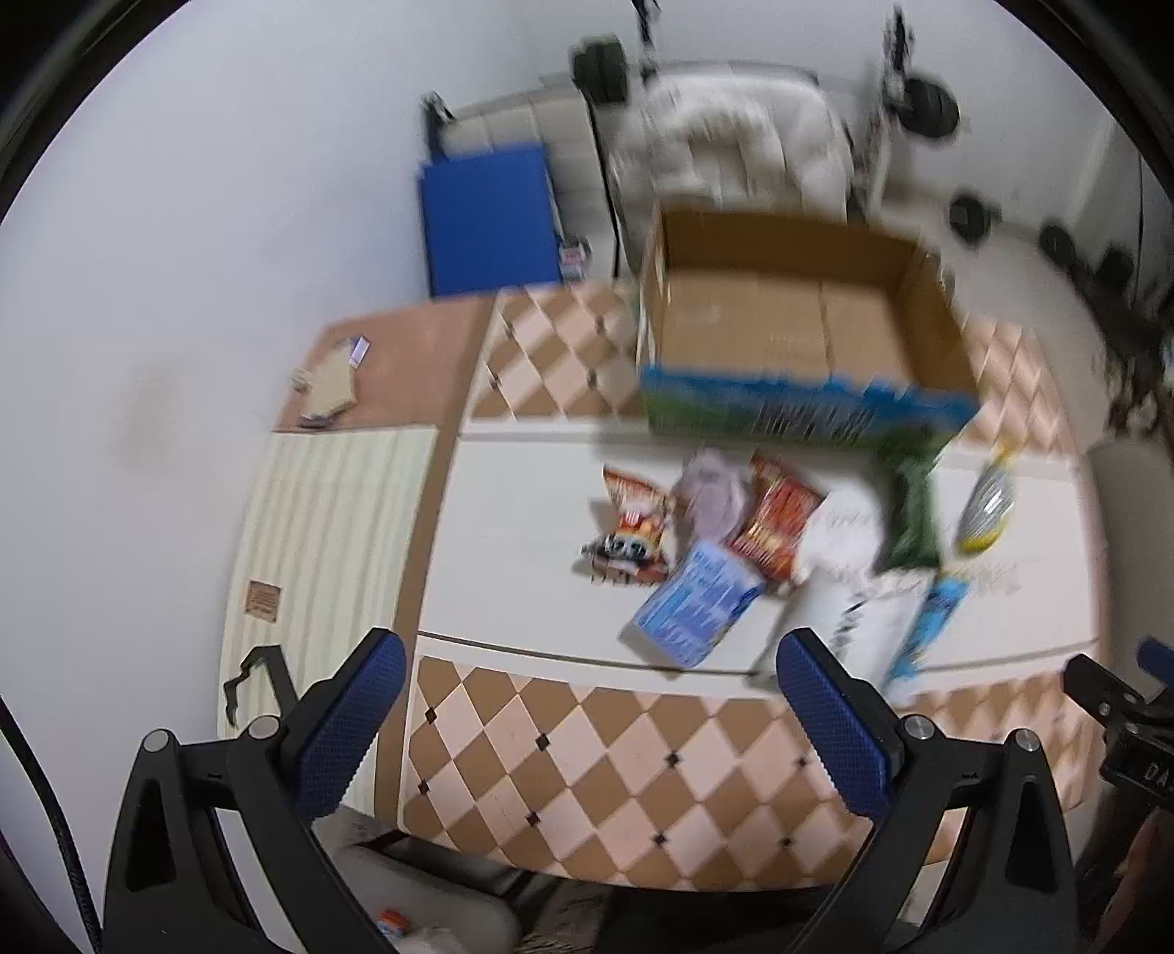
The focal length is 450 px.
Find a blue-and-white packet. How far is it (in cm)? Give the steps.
Pixel: (694, 613)
Edges: (659, 648), (738, 557)
Size in pixels = √((738 - 659)² + (648 - 557)²) = 121 px
True size ≈ 9.8 cm
Depth = focal length · true size / size in pixels = 450 · 9.8 / 121 = 36.4 cm
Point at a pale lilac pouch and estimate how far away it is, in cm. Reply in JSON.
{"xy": [709, 492], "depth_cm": 38.5}
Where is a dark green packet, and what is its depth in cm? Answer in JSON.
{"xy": [912, 507], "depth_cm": 33.8}
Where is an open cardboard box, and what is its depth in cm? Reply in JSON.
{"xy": [793, 323], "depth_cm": 46.8}
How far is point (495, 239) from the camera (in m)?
0.861
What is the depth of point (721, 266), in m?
0.496
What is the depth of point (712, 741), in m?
0.344
